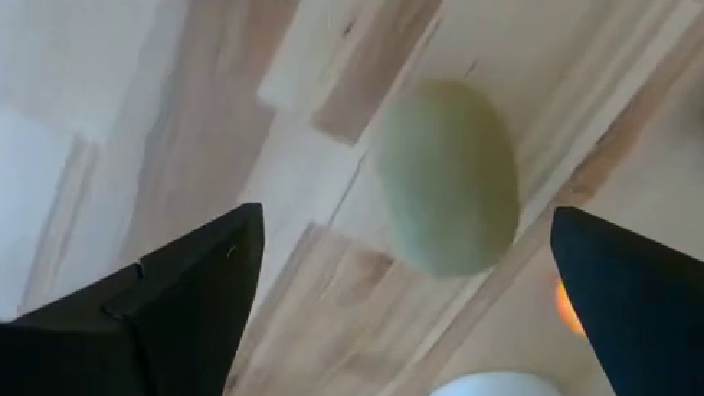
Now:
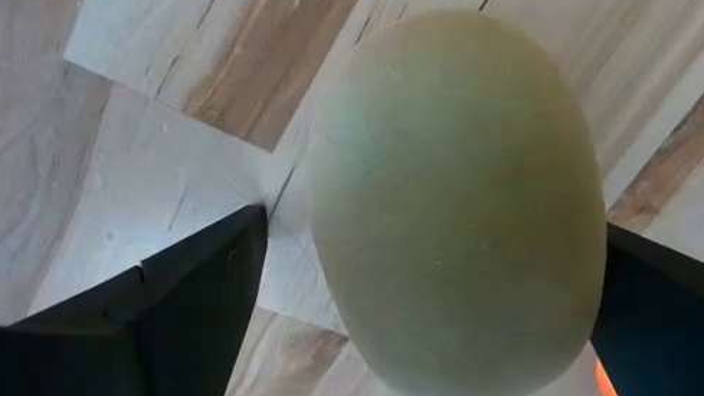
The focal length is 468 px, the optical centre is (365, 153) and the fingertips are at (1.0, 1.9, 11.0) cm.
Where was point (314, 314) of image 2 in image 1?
[374, 243]
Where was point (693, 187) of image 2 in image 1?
[617, 176]
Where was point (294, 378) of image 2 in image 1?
[361, 283]
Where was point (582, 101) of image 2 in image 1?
[533, 124]
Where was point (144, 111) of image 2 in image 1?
[290, 123]
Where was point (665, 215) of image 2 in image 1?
[599, 194]
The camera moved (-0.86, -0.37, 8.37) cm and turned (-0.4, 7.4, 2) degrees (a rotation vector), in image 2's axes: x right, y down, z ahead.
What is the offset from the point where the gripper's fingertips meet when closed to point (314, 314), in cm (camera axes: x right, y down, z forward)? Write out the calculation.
Match in image 1: (374, 243)
Lens distortion: small
Without the rotation = (374, 243) rotated by (0.4, -7.4, -2) degrees = (316, 241)
Shift in y = 241 − 314 = -73 px
Pixels from centre = 241 − 153 = 88 px
Depth = (focal length × move down − pixels from centre × move ahead) ÷ shift = (468 × (-0.37) − 88 × 8.37) ÷ (-73) = (-173.16 − 736.56) ÷ (-73) = -909.72 ÷ (-73) = 12.5 cm
Right of the camera = (x − centre x) × depth ÷ focal length = (314 − 365) × 12.5 ÷ 468 = -1.4 cm
Down from the camera = (y − centre y) × depth ÷ focal length = (314 − 153) × 12.5 ÷ 468 = 4.3 cm
From the fingertips = (right, down, depth) − fingertips = (-1.4, 4.3, 12.5) − (1.0, 1.9, 11.0) = (-2.4, 2.4, 1.5) cm
Between the fingers? no
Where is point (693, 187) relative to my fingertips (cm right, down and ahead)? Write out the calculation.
Match in image 1: (617, 176)
Lens distortion: small
Without the rotation = (617, 176) rotated by (0.4, -7.4, -2) degrees = (544, 164)
Shift in x = 544 − 693 = -149 px
Pixels from centre = 544 − 365 = 179 px
Depth = (focal length × move right − pixels from centre × move ahead) ÷ shift = (468 × (-0.86) − 179 × 8.37) ÷ (-149) = (-402.48 − 1498.23) ÷ (-149) = -1900.71 ÷ (-149) = 12.8 cm
Right of the camera = (x − centre x) × depth ÷ focal length = (693 − 365) × 12.8 ÷ 468 = 9.0 cm
Down from the camera = (y − centre y) × depth ÷ focal length = (187 − 153) × 12.8 ÷ 468 = 0.9 cm
From the fingertips = (right, down, depth) − fingertips = (9.0, 0.9, 12.8) − (1.0, 1.9, 11.0) = (8.0, -1.0, 1.8) cm
Between the fingers? no
